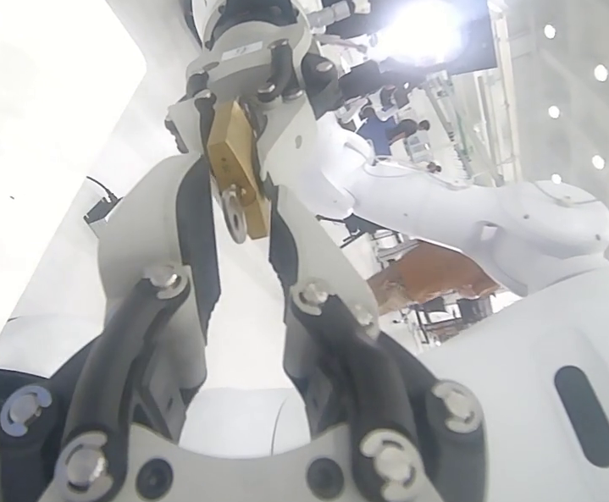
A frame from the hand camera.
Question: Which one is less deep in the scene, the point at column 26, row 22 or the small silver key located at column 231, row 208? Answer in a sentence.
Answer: Comparing the point at column 26, row 22 and the small silver key located at column 231, row 208, the smaller distance from the camera belongs to the small silver key located at column 231, row 208.

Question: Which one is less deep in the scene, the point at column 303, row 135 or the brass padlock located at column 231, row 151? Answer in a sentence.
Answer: Comparing the point at column 303, row 135 and the brass padlock located at column 231, row 151, the smaller distance from the camera belongs to the brass padlock located at column 231, row 151.

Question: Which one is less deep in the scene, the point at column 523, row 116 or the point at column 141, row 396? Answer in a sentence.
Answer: Comparing the point at column 523, row 116 and the point at column 141, row 396, the smaller distance from the camera belongs to the point at column 141, row 396.

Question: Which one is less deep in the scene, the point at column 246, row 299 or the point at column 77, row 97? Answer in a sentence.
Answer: Comparing the point at column 246, row 299 and the point at column 77, row 97, the smaller distance from the camera belongs to the point at column 77, row 97.

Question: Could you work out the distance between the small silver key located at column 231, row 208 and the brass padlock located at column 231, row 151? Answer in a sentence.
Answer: A string stretched from the small silver key located at column 231, row 208 to the brass padlock located at column 231, row 151 would measure 0.8 inches.

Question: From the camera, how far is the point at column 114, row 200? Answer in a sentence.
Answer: Along the camera's viewing axis, the point at column 114, row 200 is 49.1 inches out.

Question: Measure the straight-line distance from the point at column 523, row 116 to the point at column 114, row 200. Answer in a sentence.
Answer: The straight-line distance between the point at column 523, row 116 and the point at column 114, row 200 is 240.6 inches.

